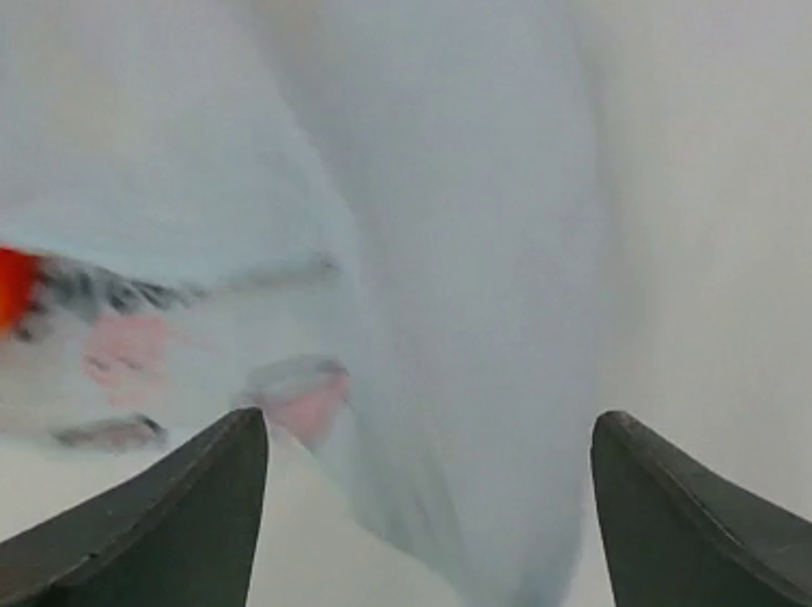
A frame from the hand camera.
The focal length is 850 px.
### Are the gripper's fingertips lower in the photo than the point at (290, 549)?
No.

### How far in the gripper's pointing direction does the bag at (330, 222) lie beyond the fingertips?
Still 240 millimeters.

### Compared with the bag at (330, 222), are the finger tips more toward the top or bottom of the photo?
The finger tips are closer to the bottom edge than the bag at (330, 222).

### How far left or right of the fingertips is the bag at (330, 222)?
Probably 48 millimeters to the left.

